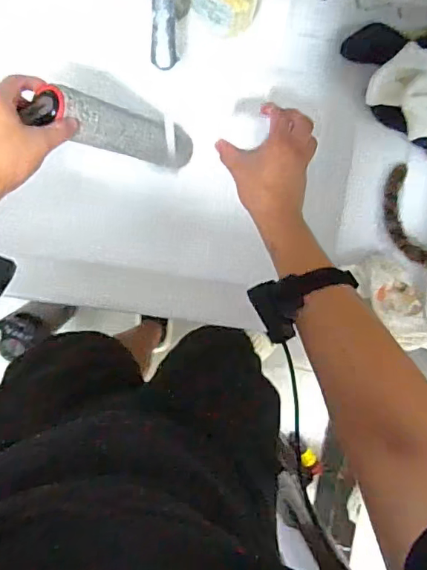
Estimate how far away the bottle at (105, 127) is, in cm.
62.8
